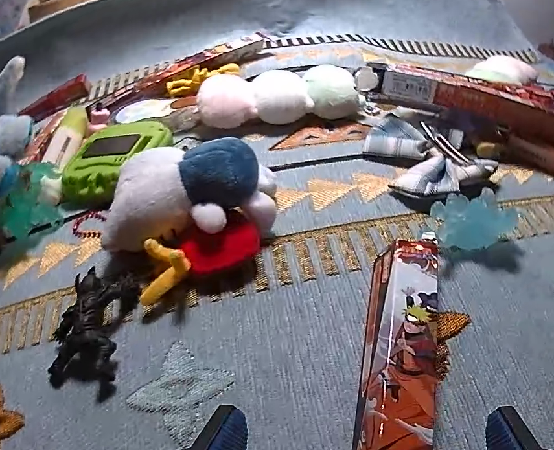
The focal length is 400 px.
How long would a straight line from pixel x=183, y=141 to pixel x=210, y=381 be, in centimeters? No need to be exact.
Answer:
About 18 centimeters.
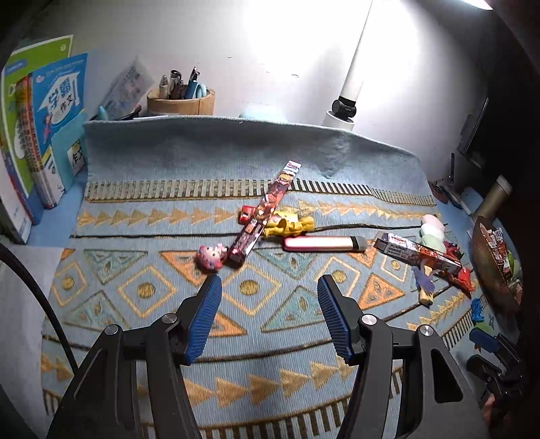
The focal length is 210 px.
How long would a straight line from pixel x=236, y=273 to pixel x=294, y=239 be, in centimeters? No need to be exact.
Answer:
About 7 centimeters.
